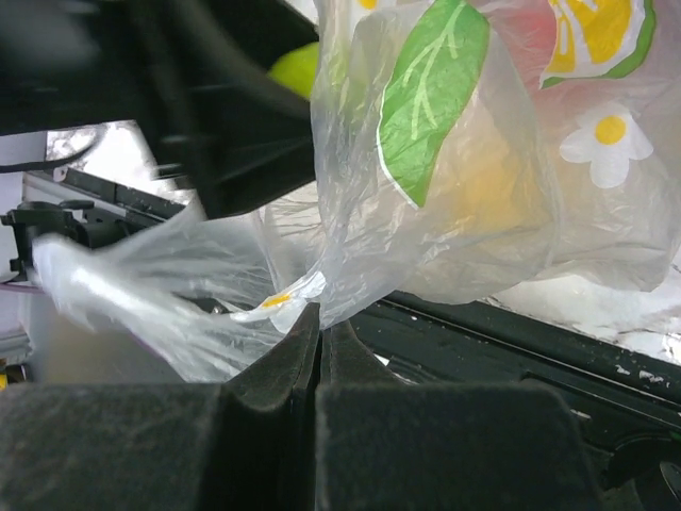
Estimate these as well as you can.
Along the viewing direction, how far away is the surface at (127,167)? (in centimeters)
The depth is 55.1 cm.
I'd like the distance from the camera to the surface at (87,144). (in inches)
Its depth is about 23.4 in.
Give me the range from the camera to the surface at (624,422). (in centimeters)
It's about 28.9 cm away.
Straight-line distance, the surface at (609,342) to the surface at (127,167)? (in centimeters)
Roughly 57.1 cm.
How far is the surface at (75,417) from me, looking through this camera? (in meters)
Maybe 0.033 m.
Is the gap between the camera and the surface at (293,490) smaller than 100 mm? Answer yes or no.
Yes.
